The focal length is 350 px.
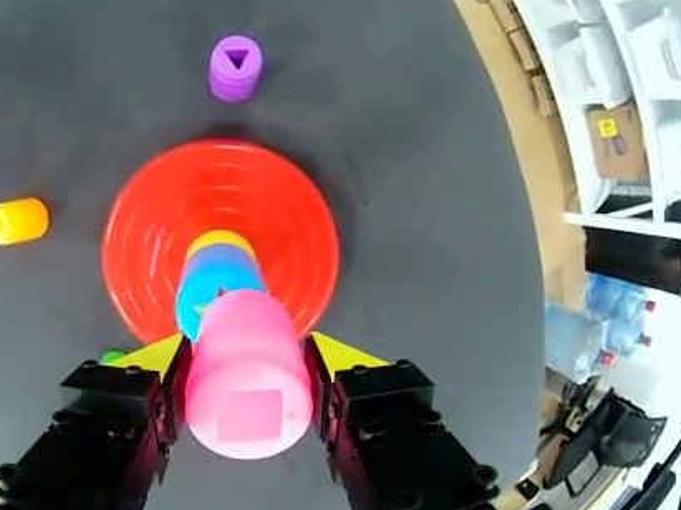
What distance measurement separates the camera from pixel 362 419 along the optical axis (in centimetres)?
7.8

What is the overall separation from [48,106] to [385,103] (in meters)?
0.270

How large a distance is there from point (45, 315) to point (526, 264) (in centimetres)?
45.7

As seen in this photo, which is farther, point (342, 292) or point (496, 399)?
point (496, 399)

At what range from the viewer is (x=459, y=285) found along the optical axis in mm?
316

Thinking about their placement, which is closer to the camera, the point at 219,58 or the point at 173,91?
the point at 219,58

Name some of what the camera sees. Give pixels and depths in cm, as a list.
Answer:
- pink cylinder [244,376]: 8.6 cm

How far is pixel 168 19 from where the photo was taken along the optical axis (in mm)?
197

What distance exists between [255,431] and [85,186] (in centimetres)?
22.2

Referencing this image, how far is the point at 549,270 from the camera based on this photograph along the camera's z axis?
1.383 m

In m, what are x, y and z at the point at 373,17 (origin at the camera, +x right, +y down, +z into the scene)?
(0.039, -0.196, 0.247)

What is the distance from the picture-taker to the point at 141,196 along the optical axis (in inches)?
7.85

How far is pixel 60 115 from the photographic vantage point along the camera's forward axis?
18.4 centimetres

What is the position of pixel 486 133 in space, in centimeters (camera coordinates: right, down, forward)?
(14.3, -10.8, 29.8)

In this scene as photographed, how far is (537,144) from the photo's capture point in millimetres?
1234

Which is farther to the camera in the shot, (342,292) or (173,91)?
(342,292)

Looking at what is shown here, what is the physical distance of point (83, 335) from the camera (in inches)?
8.67

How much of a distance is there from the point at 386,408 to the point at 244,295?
2.36 inches
